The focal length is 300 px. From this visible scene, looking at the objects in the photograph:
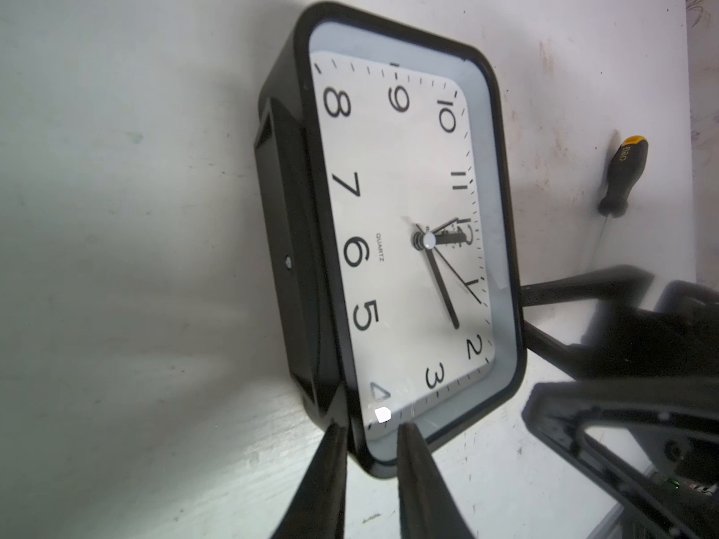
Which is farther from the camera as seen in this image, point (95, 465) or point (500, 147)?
point (500, 147)

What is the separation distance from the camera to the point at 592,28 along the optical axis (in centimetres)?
27.3

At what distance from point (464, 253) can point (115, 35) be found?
0.14 metres

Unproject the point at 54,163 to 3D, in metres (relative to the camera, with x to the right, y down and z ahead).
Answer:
(-0.088, -0.029, 0.092)

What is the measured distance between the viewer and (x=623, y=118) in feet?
1.02

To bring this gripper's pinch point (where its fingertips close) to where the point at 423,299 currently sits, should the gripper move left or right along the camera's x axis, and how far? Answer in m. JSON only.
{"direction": "right", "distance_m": 0.022}

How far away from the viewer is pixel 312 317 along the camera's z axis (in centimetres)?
9.7

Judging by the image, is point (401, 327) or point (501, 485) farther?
point (501, 485)

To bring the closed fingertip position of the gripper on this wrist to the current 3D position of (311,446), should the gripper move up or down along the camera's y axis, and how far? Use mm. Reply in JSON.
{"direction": "down", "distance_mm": 22}

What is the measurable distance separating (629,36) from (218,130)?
1.508 ft

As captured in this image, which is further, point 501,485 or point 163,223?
point 501,485

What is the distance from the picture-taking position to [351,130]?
0.347 ft

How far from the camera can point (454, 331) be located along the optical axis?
0.434 feet

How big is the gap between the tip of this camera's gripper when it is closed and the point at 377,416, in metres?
0.02

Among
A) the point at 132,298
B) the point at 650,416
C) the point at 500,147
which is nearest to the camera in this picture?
the point at 650,416

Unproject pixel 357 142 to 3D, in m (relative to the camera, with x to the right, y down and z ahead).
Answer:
(-0.001, -0.042, 0.107)

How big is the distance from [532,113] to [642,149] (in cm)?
15.0

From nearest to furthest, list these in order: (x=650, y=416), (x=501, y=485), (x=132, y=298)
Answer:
(x=650, y=416), (x=132, y=298), (x=501, y=485)

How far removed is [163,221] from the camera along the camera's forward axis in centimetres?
10.5

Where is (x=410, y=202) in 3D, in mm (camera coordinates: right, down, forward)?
(21, -25, 120)

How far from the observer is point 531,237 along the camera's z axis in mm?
216

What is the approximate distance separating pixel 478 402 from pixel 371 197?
95mm

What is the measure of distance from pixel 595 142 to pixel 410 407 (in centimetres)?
30.3

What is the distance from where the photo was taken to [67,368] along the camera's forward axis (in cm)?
9.4

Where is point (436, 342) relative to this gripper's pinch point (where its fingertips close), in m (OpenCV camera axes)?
(0.028, -0.020, 0.031)

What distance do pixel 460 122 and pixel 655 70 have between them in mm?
446

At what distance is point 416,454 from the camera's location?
78mm
